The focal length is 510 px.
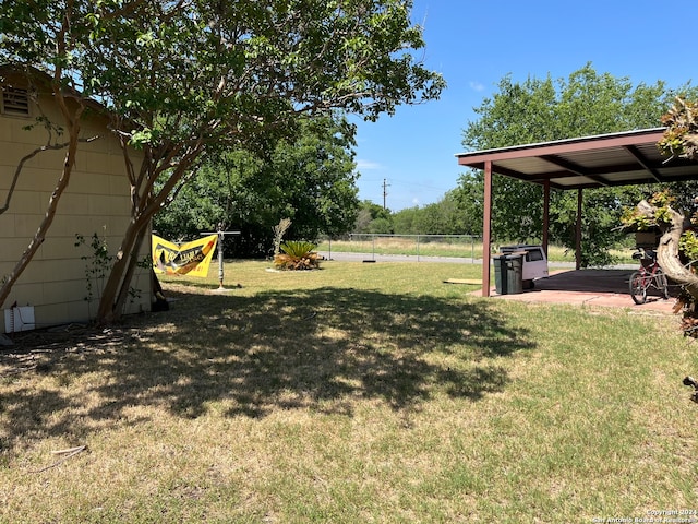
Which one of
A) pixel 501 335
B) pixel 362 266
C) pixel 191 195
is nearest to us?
pixel 501 335

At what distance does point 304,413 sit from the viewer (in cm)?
392

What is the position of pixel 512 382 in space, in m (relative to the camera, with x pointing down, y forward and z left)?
(1.11, 4.67, -1.51)

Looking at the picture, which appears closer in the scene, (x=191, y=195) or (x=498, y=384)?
(x=498, y=384)

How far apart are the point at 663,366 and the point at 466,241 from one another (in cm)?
2150

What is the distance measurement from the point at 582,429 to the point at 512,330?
338 centimetres

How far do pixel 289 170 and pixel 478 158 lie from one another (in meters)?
15.5

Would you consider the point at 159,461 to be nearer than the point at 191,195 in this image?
Yes

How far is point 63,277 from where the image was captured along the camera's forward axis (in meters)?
7.09

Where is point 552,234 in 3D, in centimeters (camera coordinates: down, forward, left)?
(-106, 1928, -776)

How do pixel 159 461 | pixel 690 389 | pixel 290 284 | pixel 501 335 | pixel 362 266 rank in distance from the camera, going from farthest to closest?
pixel 362 266, pixel 290 284, pixel 501 335, pixel 690 389, pixel 159 461

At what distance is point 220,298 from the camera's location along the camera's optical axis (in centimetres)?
1015

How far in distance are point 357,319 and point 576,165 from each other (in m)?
7.10

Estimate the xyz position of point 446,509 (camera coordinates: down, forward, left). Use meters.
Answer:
(1.28, 2.62, -0.51)

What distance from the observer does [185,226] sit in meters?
23.4

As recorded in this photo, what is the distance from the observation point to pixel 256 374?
4.88 metres

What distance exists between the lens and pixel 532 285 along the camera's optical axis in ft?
36.7

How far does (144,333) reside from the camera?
6.67m

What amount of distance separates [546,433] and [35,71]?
20.0 feet

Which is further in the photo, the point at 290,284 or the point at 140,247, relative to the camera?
the point at 290,284

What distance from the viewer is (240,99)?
20.7 feet

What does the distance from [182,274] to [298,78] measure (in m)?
8.19

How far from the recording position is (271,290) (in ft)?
38.1
